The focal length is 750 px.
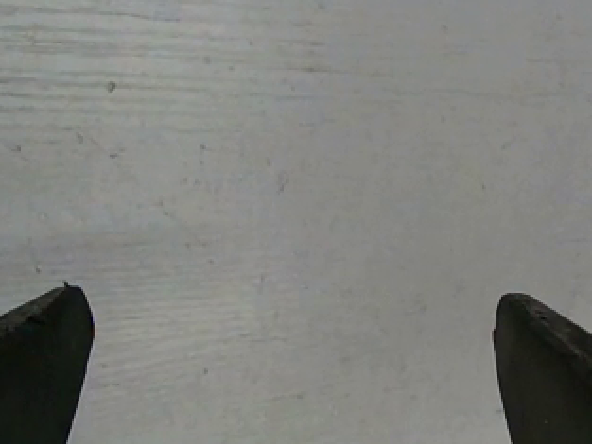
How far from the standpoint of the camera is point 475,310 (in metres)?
0.327

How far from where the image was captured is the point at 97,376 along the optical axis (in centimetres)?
24.7

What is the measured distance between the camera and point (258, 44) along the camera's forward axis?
0.255 meters

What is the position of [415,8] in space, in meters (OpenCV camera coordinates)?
(0.046, -0.082, 0.285)

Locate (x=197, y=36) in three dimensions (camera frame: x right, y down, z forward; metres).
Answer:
(-0.032, -0.061, 0.245)

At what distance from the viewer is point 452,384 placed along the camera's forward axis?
1.077 ft

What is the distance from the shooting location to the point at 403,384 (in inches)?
12.36

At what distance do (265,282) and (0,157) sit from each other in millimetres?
101

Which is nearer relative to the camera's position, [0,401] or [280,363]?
[0,401]

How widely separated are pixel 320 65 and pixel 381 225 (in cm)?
6.8

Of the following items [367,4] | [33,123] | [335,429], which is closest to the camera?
[33,123]

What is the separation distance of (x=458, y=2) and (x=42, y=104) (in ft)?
0.545

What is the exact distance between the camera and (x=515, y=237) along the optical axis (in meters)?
0.332

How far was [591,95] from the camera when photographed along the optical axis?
34.2 cm

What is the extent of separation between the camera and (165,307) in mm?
255

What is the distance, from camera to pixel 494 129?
315mm

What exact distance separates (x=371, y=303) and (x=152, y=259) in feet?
0.310

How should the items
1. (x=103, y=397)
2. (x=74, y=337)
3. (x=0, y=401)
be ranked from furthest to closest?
(x=103, y=397) > (x=74, y=337) > (x=0, y=401)

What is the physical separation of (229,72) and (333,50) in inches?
1.67

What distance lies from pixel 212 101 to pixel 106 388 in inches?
4.03

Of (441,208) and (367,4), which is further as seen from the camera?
(441,208)

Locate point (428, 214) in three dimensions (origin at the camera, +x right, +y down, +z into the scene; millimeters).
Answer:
(55, -3, 305)

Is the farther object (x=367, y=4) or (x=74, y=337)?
(x=367, y=4)
